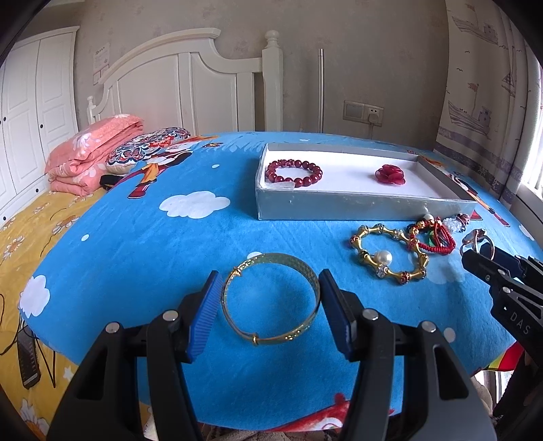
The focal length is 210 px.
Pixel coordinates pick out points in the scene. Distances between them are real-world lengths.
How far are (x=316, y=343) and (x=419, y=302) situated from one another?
0.084 metres

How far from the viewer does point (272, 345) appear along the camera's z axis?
0.104m

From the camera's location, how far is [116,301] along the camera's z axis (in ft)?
0.394

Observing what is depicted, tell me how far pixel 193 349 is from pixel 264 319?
6.2 cm

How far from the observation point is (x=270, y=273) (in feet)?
0.488

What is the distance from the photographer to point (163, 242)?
17.7cm

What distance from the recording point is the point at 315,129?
2.719 ft

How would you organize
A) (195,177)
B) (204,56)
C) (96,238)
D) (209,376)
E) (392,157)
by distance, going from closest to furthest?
1. (209,376)
2. (96,238)
3. (195,177)
4. (392,157)
5. (204,56)

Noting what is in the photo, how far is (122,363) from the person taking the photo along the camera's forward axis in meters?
0.045

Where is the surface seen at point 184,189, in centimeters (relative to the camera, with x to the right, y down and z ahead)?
(-11.6, -4.6, 26.5)

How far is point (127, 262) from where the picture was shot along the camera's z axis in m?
0.153

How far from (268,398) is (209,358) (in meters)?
0.040

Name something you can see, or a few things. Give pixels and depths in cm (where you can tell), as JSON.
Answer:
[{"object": "blue cloth", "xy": [136, 251], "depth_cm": 16.5}, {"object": "grey tray", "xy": [356, 205], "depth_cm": 18.7}, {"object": "gold bangle", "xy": [272, 300]}]

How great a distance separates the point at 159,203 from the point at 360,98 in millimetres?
854

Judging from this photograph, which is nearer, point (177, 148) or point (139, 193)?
point (139, 193)

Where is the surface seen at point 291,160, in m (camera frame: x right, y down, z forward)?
(0.030, -0.094, 0.302)

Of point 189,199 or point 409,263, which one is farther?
point 189,199

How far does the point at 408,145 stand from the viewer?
73.9 cm
